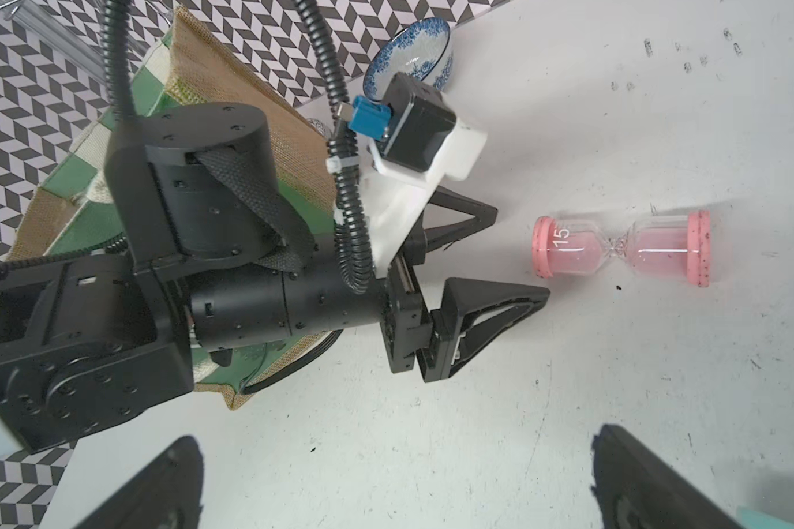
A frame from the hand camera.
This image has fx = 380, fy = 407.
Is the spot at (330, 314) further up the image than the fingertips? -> Yes
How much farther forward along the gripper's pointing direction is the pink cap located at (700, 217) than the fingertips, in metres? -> Approx. 0.148 m
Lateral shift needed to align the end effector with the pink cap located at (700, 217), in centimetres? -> Right: 19.2 cm
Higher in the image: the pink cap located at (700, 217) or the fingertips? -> The pink cap located at (700, 217)
